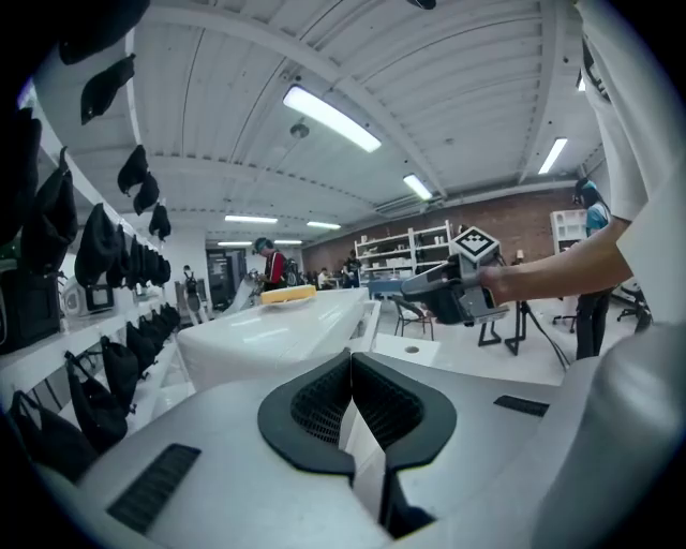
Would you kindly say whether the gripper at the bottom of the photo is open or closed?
The gripper looks closed, with the tips of its two dark jaws meeting.

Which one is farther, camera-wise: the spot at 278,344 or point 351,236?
point 351,236

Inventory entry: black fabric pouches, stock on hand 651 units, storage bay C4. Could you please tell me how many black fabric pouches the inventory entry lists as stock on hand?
651 units

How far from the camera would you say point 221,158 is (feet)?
around 5.6 ft

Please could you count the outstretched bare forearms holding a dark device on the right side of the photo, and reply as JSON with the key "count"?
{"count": 1}

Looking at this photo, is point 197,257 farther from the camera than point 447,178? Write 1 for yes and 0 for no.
1

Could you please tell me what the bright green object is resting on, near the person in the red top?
The object there is actually yellow-orange rather than green, and it is resting on a white, glossy table-like surface.

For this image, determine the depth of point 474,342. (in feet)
around 5.6 ft

